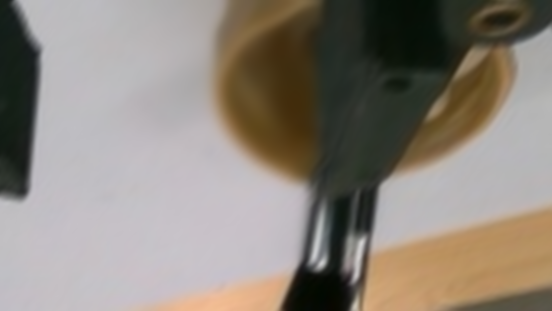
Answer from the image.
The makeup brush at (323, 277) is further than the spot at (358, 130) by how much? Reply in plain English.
With the spot at (358, 130) set to zero depth, the makeup brush at (323, 277) sits at 11.7 centimetres.
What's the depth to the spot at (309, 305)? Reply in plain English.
The spot at (309, 305) lies at roughly 19.8 centimetres from the camera.
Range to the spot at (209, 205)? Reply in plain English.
The scene depth at the spot at (209, 205) is 33.8 centimetres.
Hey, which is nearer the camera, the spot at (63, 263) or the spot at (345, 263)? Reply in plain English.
The spot at (63, 263) and the spot at (345, 263) differ in depth, and the closer of them is the spot at (345, 263).
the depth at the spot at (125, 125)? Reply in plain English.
The spot at (125, 125) sits 30.2 centimetres from the camera.
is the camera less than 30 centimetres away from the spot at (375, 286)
no
